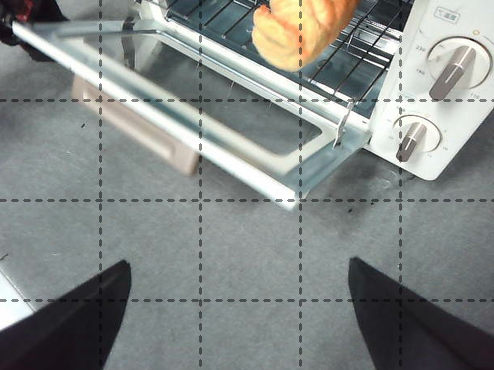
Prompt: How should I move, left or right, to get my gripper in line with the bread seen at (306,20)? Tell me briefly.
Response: My answer: right.

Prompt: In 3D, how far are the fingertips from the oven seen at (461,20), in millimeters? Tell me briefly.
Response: About 192 mm straight-line.

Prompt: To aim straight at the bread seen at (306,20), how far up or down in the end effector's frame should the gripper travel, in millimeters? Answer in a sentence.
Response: The bread seen at (306,20) is 85 mm up.

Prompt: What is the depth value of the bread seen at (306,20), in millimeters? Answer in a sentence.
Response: Its depth is about 282 mm.

